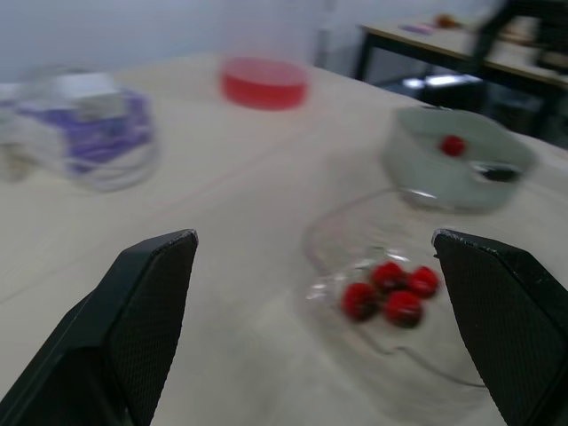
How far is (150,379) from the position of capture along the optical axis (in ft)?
0.225

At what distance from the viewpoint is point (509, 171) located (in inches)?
15.12

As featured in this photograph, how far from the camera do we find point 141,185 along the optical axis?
1.268 ft

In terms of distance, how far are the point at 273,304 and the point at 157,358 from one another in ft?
0.706

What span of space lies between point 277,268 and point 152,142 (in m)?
0.265

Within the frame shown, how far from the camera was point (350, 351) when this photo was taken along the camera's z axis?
0.863 feet

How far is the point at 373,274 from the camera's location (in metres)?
0.313

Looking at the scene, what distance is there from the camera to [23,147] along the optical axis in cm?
38.9

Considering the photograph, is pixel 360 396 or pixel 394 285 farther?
pixel 394 285

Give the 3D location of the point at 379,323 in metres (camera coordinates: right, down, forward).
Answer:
(0.078, 0.090, 0.287)

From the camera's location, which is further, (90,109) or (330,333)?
(90,109)

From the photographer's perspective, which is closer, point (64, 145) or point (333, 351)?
point (333, 351)

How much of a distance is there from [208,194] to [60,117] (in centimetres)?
17.4

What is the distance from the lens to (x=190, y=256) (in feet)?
0.314

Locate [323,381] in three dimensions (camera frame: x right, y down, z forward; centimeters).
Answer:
(2.7, 11.6, 24.2)

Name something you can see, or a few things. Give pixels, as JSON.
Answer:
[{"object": "colander", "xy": [443, 185]}]

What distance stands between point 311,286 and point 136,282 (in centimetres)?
25.0

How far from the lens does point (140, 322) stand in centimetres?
6.5
